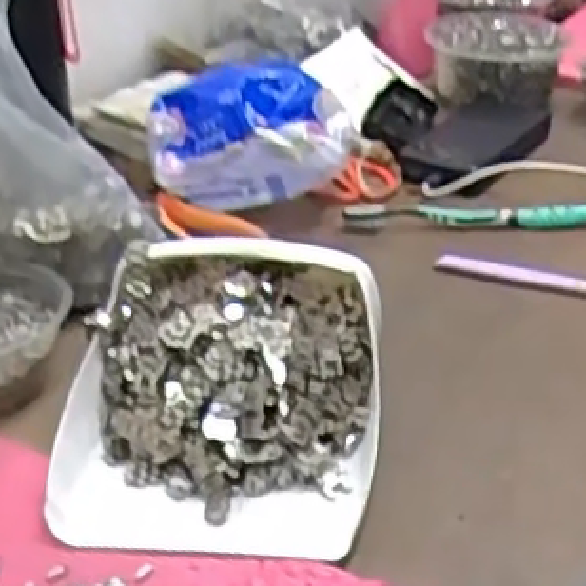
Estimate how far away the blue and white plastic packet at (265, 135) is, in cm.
80.8
